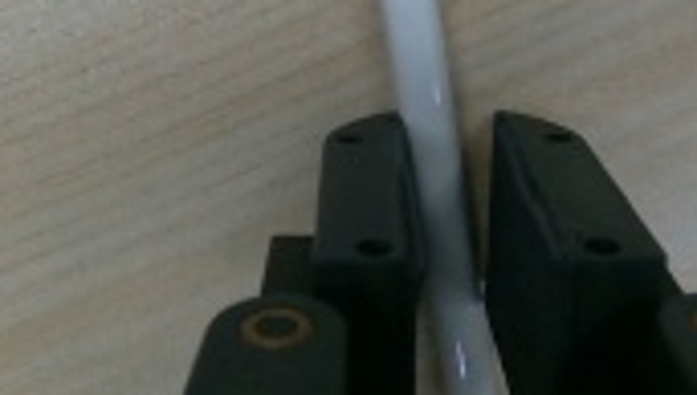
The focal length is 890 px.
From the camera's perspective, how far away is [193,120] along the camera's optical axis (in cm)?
10.6

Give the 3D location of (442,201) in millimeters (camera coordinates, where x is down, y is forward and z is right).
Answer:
(0, 94, 10)

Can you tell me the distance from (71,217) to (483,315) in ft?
0.170

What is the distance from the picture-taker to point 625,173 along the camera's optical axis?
0.107 m

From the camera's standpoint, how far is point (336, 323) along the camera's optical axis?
0.227ft

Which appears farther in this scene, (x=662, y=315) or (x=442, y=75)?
(x=442, y=75)

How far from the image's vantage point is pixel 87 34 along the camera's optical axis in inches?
4.07

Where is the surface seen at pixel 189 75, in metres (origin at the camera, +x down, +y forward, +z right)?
(-0.015, 0.105, -0.019)

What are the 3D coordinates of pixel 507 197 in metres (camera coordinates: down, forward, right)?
(0.000, 0.084, 0.015)

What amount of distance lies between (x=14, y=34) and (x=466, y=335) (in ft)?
0.206

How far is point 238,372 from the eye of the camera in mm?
64

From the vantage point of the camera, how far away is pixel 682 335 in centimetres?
6.6

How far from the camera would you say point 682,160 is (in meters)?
0.106

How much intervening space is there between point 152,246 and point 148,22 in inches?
1.10

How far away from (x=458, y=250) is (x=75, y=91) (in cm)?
4.9

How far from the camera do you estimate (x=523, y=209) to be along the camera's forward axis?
0.260 ft

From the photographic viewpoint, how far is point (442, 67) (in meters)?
0.103

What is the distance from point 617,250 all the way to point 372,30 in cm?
4.3
